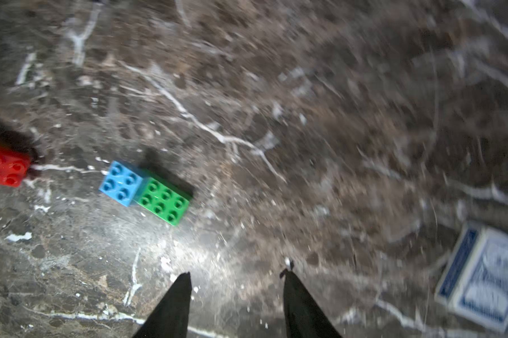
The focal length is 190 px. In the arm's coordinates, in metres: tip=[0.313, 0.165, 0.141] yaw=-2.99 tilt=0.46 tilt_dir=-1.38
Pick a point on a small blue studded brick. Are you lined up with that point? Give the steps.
Small blue studded brick: at (121, 183)
Spot straight below the gripper: (237, 218)
Offset right in the picture ≈ -0.115 m
Offset up in the picture ≈ 0.040 m
Picture right, in the arm's axes = (cos(yaw), sin(yaw)) = (cos(-2.99), sin(-2.99)) = (-0.989, -0.151)
Picture up, in the arm's axes = (-sin(yaw), cos(yaw)) = (0.151, -0.989)
Move = offset right × picture right + offset up × picture up = -0.115 × (-0.989, -0.151) + 0.040 × (0.151, -0.989) = (0.120, -0.022) m
Target = tip + move = (0.313, 0.165) + (0.120, -0.022) = (0.433, 0.143) m
Length of the move = √(0.120² + (-0.022)²) = 0.122 m
Lined up (within 0.02 m)? 0.122 ≥ 0.02, so no
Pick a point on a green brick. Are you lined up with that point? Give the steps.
Green brick: at (161, 198)
Spot straight below the gripper: (237, 218)
Offset right in the picture ≈ -0.083 m
Offset up in the picture ≈ 0.024 m
Picture right, in the arm's axes = (cos(yaw), sin(yaw)) = (cos(-2.99), sin(-2.99)) = (-0.989, -0.151)
Picture up, in the arm's axes = (-sin(yaw), cos(yaw)) = (0.151, -0.989)
Move = offset right × picture right + offset up × picture up = -0.083 × (-0.989, -0.151) + 0.024 × (0.151, -0.989) = (0.086, -0.011) m
Target = tip + move = (0.313, 0.165) + (0.086, -0.011) = (0.399, 0.154) m
Length of the move = √(0.086² + (-0.011)²) = 0.087 m
Lined up (within 0.02 m)? 0.087 ≥ 0.02, so no
